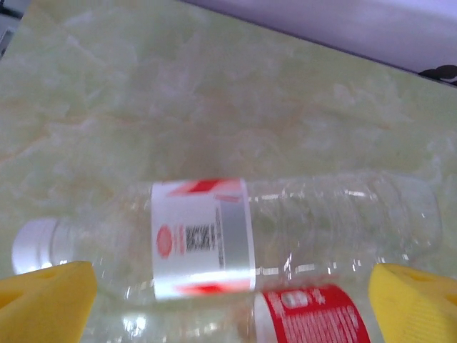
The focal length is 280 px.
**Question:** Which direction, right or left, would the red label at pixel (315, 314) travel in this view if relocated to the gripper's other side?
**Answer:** left

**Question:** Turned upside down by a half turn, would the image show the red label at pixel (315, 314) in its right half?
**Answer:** no

